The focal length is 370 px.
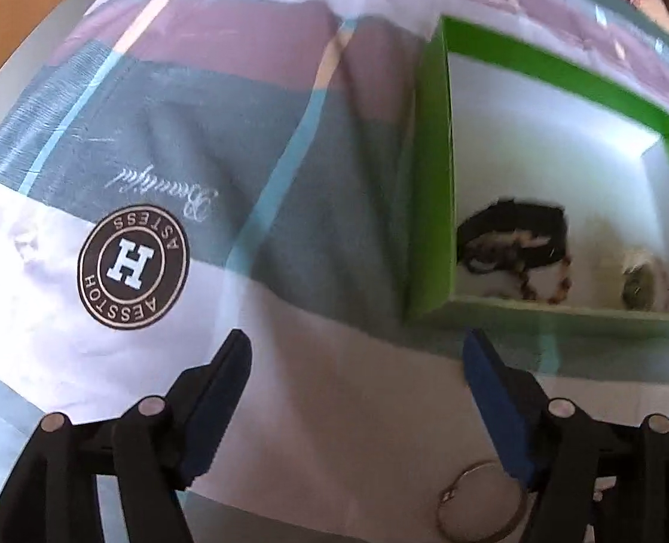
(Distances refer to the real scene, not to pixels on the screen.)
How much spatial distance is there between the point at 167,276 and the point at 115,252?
0.137ft

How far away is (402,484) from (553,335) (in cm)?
13.4

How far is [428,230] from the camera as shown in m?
0.19

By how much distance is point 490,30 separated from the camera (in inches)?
8.02

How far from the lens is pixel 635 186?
267 millimetres

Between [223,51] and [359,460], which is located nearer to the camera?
[359,460]

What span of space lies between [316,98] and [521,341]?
0.22m

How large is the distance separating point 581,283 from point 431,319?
0.459 feet

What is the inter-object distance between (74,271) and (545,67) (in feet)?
1.22

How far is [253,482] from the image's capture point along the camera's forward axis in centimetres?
17.5

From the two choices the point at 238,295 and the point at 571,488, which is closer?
the point at 571,488

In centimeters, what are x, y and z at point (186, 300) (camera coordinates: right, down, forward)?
(-8.6, 1.8, 20.2)

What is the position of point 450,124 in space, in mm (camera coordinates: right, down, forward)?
(59, -74, 170)

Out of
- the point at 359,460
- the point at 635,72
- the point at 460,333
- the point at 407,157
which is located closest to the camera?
the point at 359,460

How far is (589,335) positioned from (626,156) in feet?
0.71

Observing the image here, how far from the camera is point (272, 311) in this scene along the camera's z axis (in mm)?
201

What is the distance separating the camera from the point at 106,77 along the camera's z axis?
0.24 m

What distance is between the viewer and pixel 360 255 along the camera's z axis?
0.720 feet

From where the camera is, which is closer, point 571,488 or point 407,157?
point 571,488

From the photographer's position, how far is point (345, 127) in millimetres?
243

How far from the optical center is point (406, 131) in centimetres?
25.2

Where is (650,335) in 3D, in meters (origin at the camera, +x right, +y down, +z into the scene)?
(0.240, 0.056, 0.202)

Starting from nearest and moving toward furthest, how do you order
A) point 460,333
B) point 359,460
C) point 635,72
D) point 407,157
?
1. point 359,460
2. point 460,333
3. point 407,157
4. point 635,72
